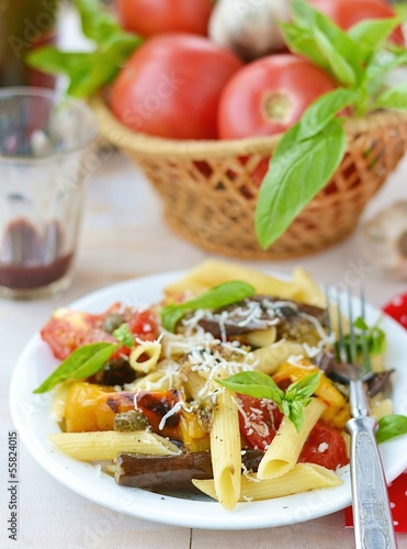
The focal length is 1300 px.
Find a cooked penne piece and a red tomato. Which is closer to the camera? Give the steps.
Cooked penne piece: pixel (279, 484), depth: about 58.5 cm
Red tomato: pixel (173, 87), depth: about 76.9 cm
Depths: 58.5 < 76.9
Closer: cooked penne piece
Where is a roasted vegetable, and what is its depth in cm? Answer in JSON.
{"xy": [172, 470], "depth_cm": 58.4}
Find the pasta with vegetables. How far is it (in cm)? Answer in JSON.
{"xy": [206, 389], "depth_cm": 61.8}
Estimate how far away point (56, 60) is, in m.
0.821
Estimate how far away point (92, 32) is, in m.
0.833
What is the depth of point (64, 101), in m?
0.803
